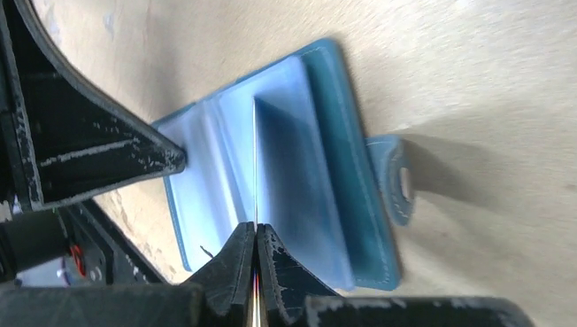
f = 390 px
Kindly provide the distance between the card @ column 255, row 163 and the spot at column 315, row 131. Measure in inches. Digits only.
1.6

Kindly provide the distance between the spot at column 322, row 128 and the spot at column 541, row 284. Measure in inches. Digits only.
3.5

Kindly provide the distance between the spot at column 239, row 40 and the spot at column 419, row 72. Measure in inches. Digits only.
3.5

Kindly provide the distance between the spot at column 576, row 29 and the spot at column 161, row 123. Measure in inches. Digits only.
8.2

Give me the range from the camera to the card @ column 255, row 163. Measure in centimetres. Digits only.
18.1

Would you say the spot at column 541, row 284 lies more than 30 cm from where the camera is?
nope

